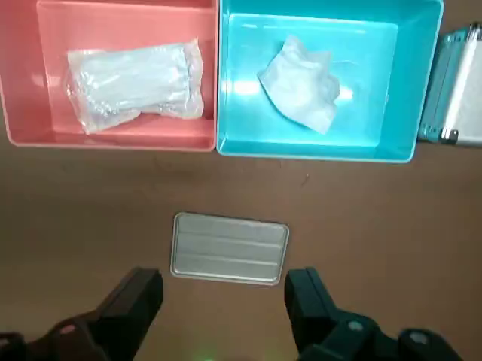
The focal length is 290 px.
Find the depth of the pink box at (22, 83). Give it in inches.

18.1in

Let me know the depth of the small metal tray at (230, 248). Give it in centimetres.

61.5cm

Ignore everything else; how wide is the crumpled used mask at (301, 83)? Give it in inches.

5.3in

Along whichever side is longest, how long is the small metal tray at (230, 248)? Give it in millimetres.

241mm

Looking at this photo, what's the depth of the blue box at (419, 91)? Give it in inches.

17.9in

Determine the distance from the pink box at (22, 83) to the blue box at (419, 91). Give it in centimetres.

62.8cm

